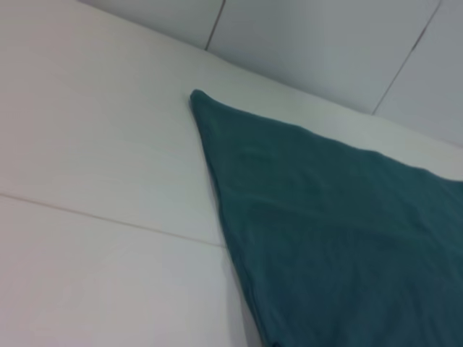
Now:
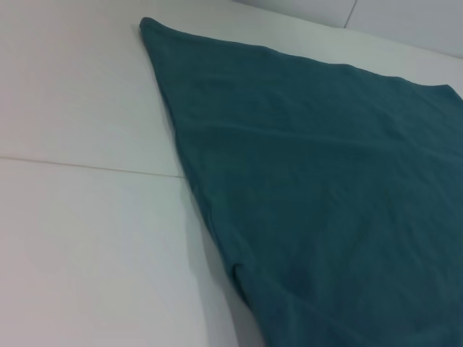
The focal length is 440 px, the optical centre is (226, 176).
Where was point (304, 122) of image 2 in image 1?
[336, 204]
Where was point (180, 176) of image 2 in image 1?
[222, 245]
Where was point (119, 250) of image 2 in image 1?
[168, 313]
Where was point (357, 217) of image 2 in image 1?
[385, 307]
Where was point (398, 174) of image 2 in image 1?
[424, 267]
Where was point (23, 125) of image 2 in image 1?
[88, 182]
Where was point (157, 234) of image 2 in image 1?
[202, 301]
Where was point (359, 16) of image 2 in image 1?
[388, 106]
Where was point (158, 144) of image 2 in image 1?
[204, 212]
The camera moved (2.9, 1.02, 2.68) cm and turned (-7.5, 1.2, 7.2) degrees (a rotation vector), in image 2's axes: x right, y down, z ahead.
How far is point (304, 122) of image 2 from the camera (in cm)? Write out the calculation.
Same point in image 1: (336, 204)
Lens distortion: small
Corrected for the turn = (336, 204) rotated by (7.5, -1.2, -7.2) degrees = (326, 133)
Shift in x = 326 − 304 = 22 px
Pixels from centre = 326 − 226 = 100 px
Depth = (focal length × move right − pixels from centre × move ahead) / shift = (440 × 2.9 − 100 × 2.68) / 22 = (1276 − 268) / 22 = 1008 / 22 = 45.8 cm
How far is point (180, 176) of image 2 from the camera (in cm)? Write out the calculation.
Same point in image 1: (222, 245)
Lens distortion: small
Corrected for the turn = (222, 245) rotated by (7.5, -1.2, -7.2) degrees = (218, 188)
Shift in x = 218 − 180 = 38 px
Pixels from centre = 218 − 226 = -8 px
Depth = (focal length × move right − pixels from centre × move ahead) / shift = (440 × 2.9 − (-8) × 2.68) / 38 = (1276 − (-21.44)) / 38 = 1297.44 / 38 = 34.1 cm
